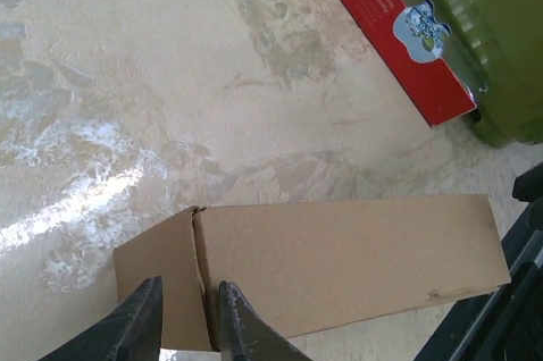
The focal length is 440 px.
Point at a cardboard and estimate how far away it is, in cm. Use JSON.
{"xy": [316, 267], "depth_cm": 17.3}
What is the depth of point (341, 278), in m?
0.18
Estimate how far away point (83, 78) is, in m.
0.25
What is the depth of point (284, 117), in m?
0.32
